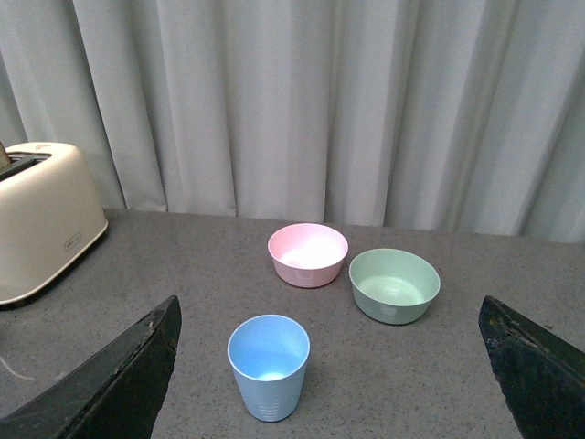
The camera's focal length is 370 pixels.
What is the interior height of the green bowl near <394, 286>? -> 1.8 inches
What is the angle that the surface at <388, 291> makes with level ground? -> 7°
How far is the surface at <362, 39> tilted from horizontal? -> 87°
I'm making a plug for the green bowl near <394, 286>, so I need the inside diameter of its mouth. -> 4.3 inches
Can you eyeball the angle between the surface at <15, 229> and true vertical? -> 4°
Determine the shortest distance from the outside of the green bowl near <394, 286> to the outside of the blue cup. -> 4.9 inches
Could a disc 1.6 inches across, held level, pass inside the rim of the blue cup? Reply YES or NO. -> YES
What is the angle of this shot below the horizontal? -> 29°
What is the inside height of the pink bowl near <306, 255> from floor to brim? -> 1.8 inches
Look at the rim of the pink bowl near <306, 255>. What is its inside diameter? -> 4.4 inches
